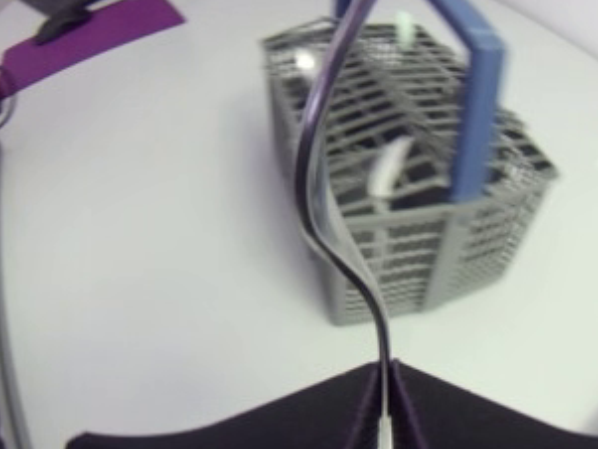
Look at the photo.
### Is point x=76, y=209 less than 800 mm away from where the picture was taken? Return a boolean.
True

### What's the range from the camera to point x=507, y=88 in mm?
Approximately 528 mm

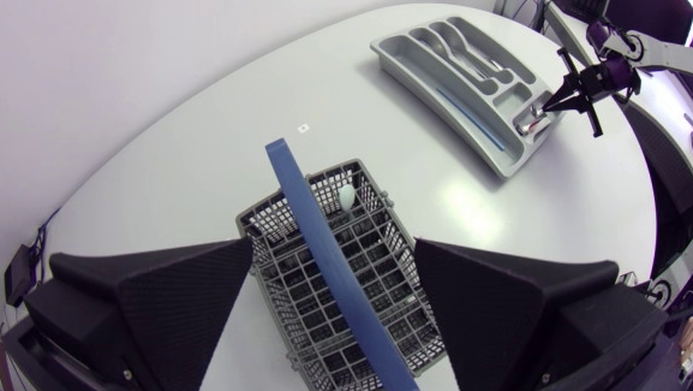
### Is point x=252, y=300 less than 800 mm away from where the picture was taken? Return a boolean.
True

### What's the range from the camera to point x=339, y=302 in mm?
Approximately 141 mm

